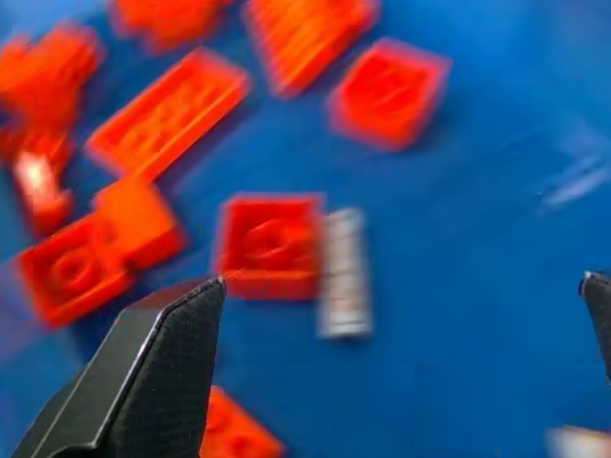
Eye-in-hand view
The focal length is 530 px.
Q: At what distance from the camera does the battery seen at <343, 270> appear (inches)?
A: 6.8 in
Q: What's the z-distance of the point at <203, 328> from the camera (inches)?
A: 3.5 in
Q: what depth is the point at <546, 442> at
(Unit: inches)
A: 5.3 in
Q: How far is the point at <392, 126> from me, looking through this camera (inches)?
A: 7.6 in
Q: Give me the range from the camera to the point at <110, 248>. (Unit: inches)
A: 6.9 in
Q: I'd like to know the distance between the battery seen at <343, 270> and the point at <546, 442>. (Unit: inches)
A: 3.1 in
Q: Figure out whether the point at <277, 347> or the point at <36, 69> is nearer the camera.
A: The point at <277, 347>
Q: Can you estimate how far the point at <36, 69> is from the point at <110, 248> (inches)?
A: 3.9 in
